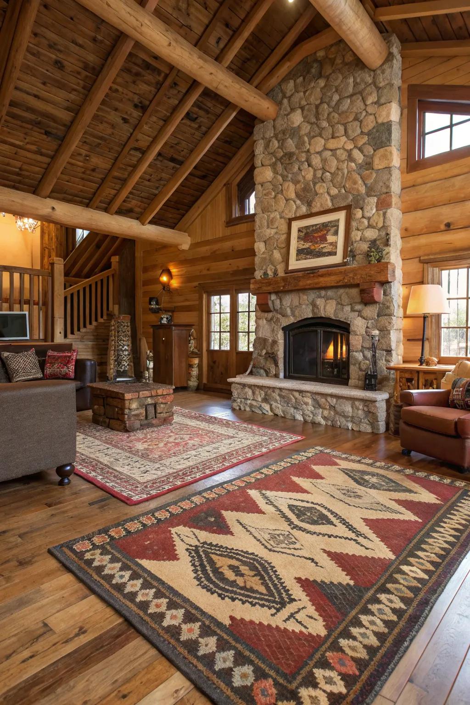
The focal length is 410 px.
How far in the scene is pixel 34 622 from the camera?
1558 millimetres

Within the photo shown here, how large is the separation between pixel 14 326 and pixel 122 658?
6153mm

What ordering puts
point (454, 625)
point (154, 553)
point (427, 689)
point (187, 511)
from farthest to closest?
point (187, 511) → point (154, 553) → point (454, 625) → point (427, 689)

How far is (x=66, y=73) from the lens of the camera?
15.5ft

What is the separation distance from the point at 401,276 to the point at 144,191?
4.27 m

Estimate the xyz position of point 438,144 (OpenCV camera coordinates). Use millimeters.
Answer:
(2303, -2349, 4656)

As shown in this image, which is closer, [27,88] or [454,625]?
[454,625]

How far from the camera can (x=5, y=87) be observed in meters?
4.52

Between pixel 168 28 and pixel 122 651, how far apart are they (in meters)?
5.46

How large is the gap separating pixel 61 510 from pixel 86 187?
16.9 ft

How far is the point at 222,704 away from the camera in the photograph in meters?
1.21

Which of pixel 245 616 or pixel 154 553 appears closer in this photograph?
pixel 245 616

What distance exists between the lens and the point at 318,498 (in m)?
2.66

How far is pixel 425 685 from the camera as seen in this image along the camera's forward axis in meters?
1.29

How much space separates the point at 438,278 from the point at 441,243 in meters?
0.39

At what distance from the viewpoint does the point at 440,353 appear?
467cm

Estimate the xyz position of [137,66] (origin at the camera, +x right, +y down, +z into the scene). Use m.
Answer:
(-1.18, -3.46, 4.98)

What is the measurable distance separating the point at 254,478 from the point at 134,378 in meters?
2.62

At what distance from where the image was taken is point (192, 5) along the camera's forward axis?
4.68 meters

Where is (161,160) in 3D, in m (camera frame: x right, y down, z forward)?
(-1.14, -2.98, 6.41)

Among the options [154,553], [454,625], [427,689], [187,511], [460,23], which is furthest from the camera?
[460,23]

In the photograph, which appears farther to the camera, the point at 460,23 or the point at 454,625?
the point at 460,23

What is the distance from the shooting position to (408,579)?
1.82 m
